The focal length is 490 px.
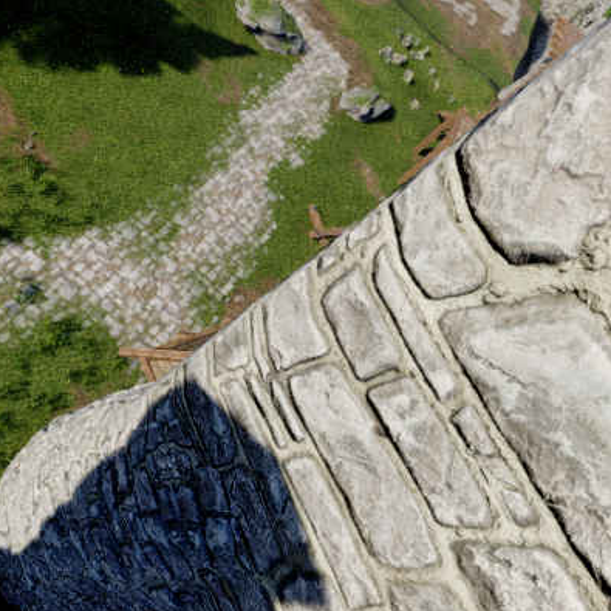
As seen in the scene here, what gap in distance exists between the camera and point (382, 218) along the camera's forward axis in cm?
247

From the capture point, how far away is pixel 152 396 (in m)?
5.05

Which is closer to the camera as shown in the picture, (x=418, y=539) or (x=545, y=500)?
(x=545, y=500)

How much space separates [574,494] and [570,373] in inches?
19.1

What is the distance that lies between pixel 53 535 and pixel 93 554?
4.35ft

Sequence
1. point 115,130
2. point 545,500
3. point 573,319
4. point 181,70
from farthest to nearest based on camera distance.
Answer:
point 181,70 > point 115,130 > point 545,500 > point 573,319

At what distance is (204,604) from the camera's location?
512 centimetres

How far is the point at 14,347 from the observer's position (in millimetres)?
11650

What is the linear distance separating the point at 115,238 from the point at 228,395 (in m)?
12.0

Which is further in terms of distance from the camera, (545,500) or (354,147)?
(354,147)

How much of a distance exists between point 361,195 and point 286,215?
182 inches

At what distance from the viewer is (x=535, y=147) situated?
72.8 inches

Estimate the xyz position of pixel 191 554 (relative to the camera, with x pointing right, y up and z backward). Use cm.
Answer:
(-109, -225, -475)

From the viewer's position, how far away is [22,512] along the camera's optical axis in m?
8.45

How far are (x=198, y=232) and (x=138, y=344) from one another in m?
4.51

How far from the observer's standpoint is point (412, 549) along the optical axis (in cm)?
285

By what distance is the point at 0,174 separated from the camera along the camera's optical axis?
42.4ft

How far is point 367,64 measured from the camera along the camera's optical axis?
26937 millimetres

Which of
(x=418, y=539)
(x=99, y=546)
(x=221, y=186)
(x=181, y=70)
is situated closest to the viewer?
(x=418, y=539)

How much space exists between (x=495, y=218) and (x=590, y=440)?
866 mm

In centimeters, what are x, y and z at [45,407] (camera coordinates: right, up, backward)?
(-632, -242, -1162)

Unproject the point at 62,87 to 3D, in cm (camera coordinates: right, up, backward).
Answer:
(-828, 744, -1516)
